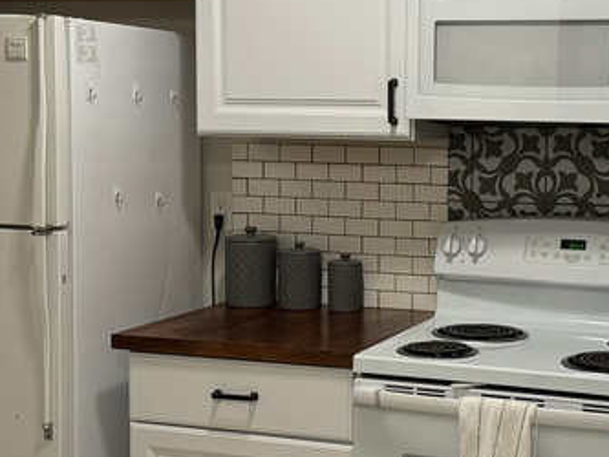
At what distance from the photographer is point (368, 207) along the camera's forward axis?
3567 mm

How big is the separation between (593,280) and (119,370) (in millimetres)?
1242

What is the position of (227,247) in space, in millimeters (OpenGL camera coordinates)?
(-209, -53, -3586)

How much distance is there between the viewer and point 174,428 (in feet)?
10.4

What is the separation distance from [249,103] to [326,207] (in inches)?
18.2

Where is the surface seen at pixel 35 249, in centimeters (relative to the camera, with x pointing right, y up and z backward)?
(-64, -5, -312)

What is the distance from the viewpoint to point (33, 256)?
10.3 ft

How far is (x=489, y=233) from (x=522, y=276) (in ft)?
0.50

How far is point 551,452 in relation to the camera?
2.68 meters

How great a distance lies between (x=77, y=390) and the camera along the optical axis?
10.5 feet

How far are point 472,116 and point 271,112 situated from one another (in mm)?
556

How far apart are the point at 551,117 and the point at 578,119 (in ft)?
0.21

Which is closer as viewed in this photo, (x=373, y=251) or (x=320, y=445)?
(x=320, y=445)

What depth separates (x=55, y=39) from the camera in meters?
3.08

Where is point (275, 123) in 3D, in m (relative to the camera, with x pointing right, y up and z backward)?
(-0.07, 0.27, -3.27)

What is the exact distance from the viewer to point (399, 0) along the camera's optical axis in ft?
10.2

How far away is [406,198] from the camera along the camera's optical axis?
3.51m

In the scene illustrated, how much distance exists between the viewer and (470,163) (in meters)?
3.41

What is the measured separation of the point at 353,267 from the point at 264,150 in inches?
17.6
